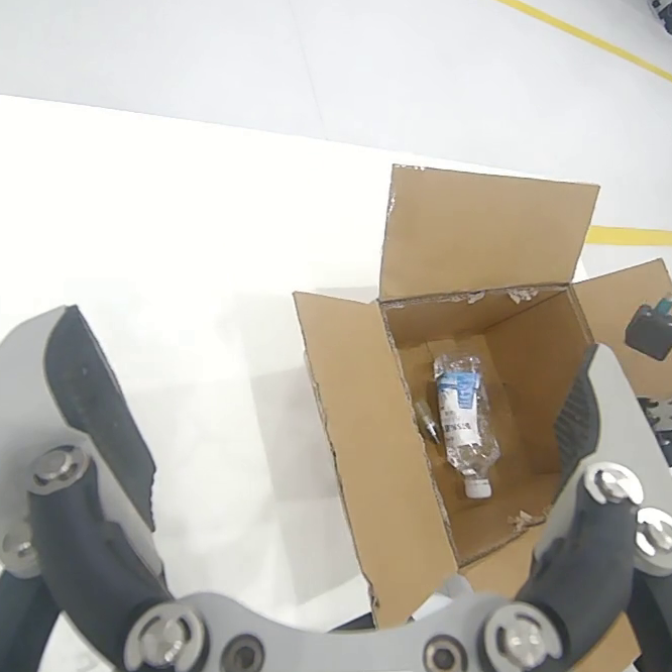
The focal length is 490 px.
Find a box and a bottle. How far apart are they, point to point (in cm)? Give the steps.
Box: at (480, 253), depth ≈ 48.5 cm
Bottle: at (462, 398), depth ≈ 59.1 cm
Gap in the image plane ≈ 16.1 cm
Depth gap = 59.1 − 48.5 = 10.6 cm
Total distance = √(gap in the image plane² + depth gap²) = √(16.1² + 10.6²) = 19.3 cm
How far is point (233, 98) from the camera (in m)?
1.462
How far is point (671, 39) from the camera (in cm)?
440.9
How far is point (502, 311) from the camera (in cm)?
61.4
